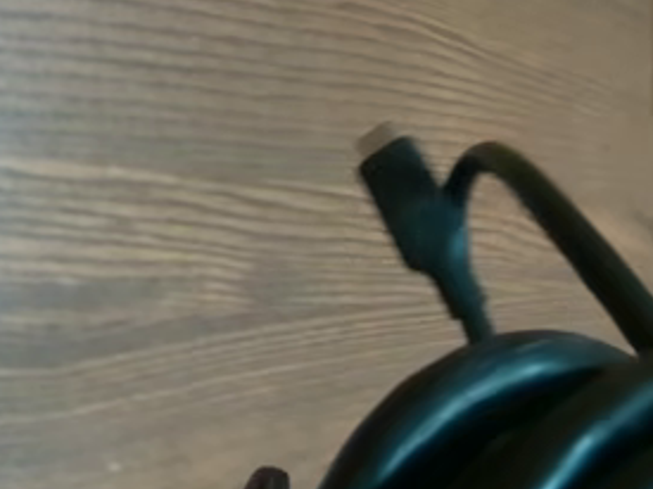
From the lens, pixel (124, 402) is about 37.2 centimetres away.
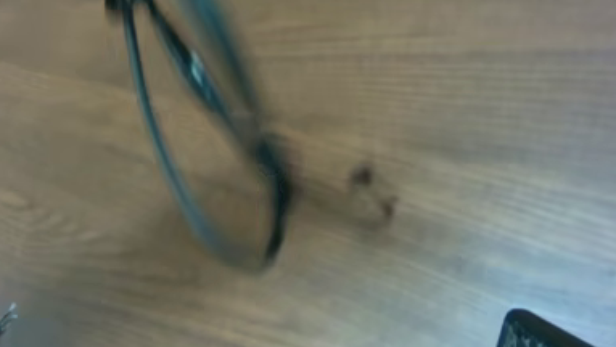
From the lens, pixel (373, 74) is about 48.2 centimetres away.
